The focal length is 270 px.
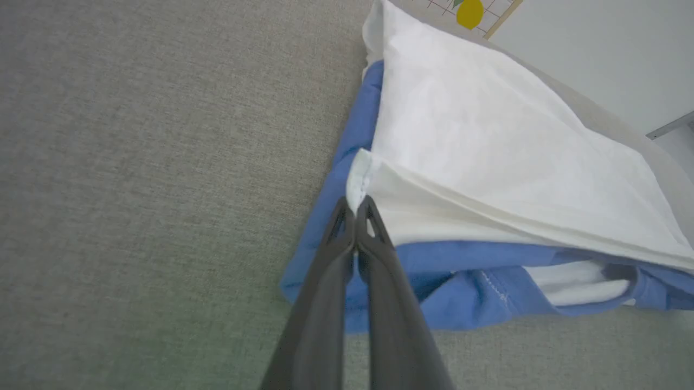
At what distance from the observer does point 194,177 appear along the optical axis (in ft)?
0.40

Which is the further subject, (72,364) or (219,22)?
(219,22)

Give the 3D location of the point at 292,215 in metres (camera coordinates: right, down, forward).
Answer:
(-0.026, 0.015, 0.134)

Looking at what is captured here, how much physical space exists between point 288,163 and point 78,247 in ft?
0.31

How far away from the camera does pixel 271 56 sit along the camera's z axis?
0.555ft

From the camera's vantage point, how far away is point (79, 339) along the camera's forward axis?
94mm

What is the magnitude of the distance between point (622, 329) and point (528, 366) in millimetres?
108

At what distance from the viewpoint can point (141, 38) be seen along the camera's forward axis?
5.67 inches

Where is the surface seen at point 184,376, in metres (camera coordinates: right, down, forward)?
(-0.062, 0.074, 0.100)

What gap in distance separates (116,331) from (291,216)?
0.08 meters

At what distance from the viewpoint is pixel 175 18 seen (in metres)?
0.16

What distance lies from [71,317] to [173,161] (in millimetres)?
71

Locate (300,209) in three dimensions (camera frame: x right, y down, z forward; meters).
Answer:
(-0.023, 0.012, 0.137)

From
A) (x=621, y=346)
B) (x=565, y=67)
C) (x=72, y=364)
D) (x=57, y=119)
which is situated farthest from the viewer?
(x=565, y=67)

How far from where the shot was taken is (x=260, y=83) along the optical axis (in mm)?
157

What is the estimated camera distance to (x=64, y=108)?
0.380ft

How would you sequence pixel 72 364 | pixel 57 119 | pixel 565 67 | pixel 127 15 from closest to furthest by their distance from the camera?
pixel 72 364 → pixel 57 119 → pixel 127 15 → pixel 565 67

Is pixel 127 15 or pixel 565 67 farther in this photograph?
pixel 565 67

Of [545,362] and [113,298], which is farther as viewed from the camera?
[545,362]

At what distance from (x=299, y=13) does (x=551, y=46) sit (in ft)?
3.81

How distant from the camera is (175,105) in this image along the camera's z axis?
133 millimetres

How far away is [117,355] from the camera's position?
96 mm

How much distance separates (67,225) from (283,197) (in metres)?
0.09
